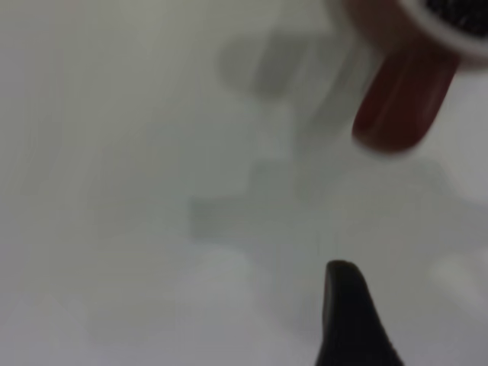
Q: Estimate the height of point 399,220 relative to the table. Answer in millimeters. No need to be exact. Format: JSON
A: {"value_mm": 0}
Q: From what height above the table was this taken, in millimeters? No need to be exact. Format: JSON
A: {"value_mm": 236}
